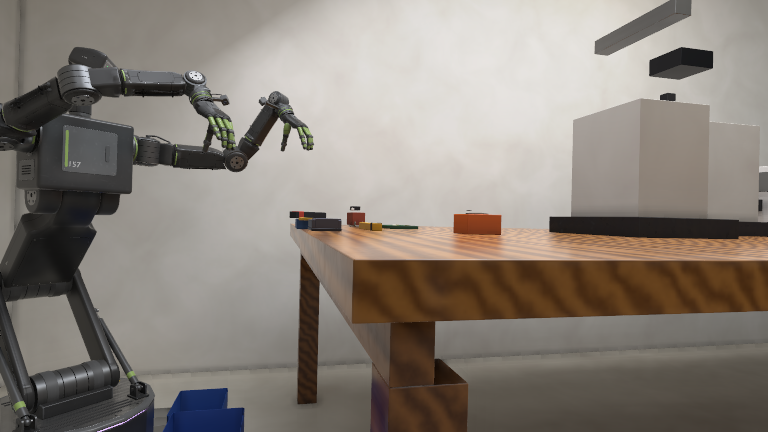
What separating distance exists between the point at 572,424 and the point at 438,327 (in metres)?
1.02

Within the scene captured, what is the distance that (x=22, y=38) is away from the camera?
7.681 ft

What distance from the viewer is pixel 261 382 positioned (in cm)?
240.7

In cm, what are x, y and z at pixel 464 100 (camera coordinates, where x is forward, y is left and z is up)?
(290.9, -51.7, 74.1)

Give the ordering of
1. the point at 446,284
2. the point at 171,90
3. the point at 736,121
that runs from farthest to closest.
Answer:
1. the point at 736,121
2. the point at 171,90
3. the point at 446,284

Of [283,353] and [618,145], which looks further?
[283,353]

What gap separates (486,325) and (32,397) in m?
2.34

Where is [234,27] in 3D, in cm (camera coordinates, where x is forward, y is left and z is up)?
(258.3, 85.2, 107.4)

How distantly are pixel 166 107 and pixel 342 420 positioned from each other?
188.0cm

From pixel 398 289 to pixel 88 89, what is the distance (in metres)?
1.18

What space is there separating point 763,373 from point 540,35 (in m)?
2.52

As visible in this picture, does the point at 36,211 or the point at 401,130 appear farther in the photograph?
the point at 401,130

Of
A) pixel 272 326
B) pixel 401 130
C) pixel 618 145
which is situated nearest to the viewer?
pixel 618 145

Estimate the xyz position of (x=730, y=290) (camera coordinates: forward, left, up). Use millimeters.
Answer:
(516, -395, -85)

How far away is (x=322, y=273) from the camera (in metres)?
0.68

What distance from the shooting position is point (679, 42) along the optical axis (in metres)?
3.30

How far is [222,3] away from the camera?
101.08 inches

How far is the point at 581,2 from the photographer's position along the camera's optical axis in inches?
122.34

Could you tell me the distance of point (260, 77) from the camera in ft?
8.58

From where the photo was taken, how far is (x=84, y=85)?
3.894 ft

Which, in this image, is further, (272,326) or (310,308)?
(272,326)

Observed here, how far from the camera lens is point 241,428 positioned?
62.93 inches

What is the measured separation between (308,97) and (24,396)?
75.52 inches
